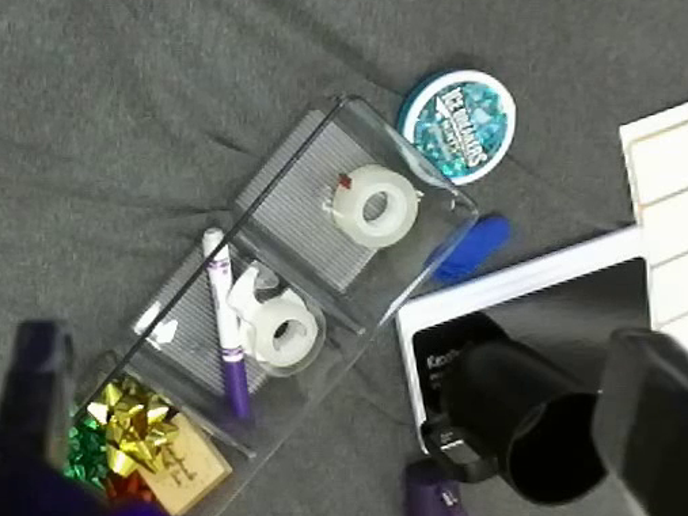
the table at (50, 63) camera distance - 23.1 in
line length the point at (211, 144) to the table at (50, 63) - 4.6 in
the point at (323, 183) depth (from camera) - 26.6 in
camera-to-point at (155, 175) distance - 25.0 in
